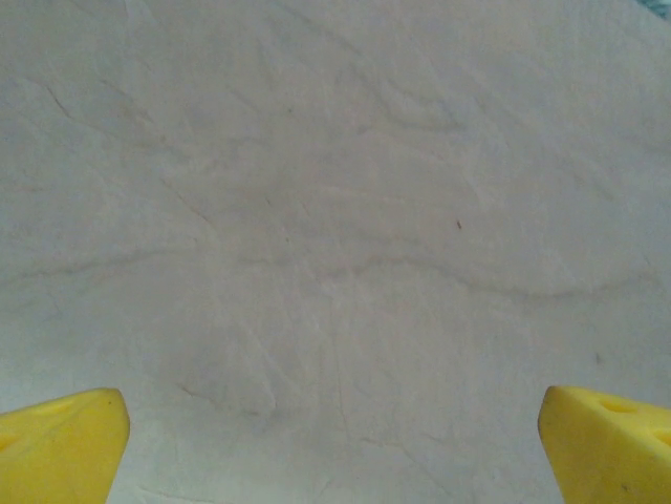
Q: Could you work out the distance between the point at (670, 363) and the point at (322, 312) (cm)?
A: Looks like 28.3 cm.
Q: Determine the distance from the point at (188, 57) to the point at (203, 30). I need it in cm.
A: Close to 2.4 cm.
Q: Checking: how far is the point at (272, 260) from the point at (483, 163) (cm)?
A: Roughly 18.1 cm in a straight line.
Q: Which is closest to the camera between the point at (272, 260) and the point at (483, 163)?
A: The point at (272, 260) is closer.
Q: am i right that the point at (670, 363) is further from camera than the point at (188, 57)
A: Yes
